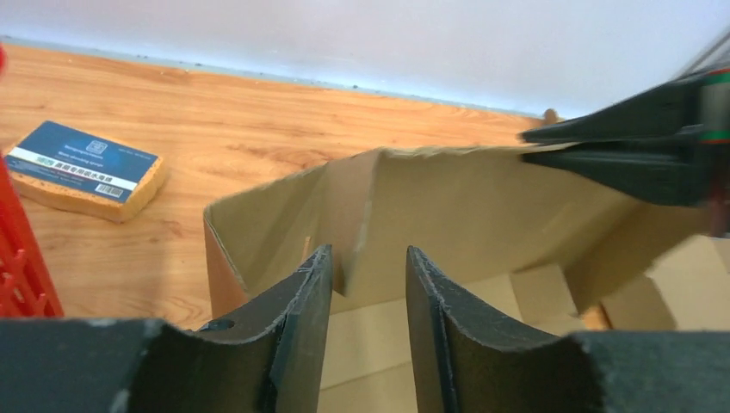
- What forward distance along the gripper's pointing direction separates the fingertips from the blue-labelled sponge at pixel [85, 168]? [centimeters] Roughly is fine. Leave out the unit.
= 15
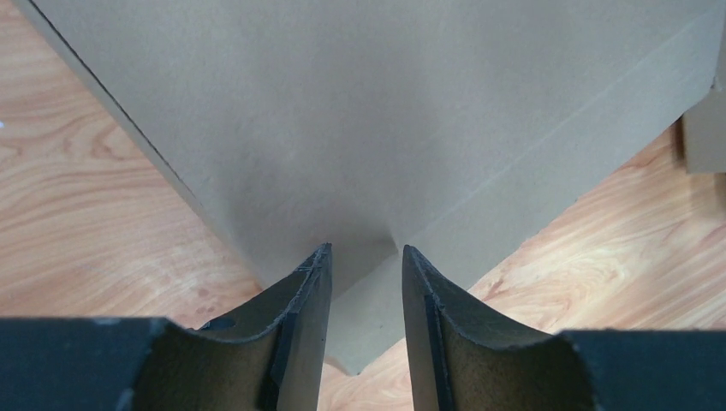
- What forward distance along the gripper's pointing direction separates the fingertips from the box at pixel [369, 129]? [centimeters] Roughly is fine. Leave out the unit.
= 5
